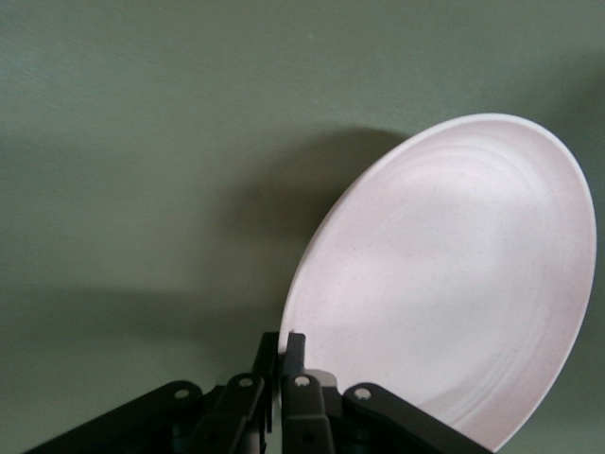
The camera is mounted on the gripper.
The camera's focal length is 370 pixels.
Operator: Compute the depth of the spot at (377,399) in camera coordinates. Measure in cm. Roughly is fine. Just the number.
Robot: 11
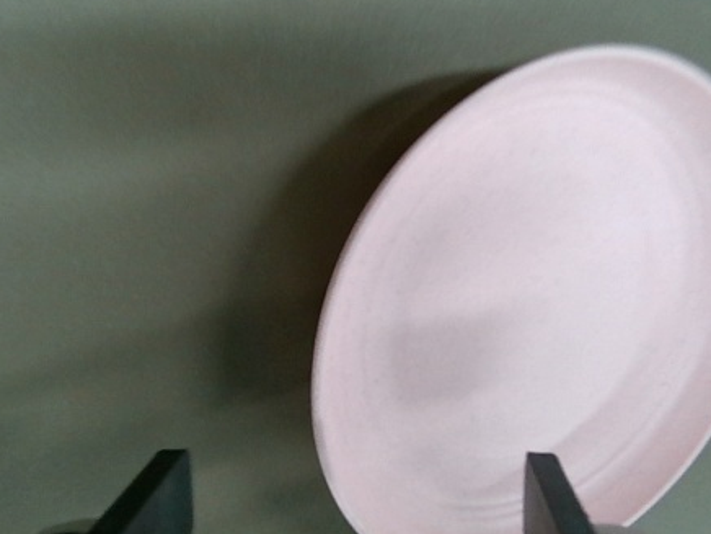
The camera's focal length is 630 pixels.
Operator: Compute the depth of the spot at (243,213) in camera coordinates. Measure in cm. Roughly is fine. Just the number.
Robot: 20
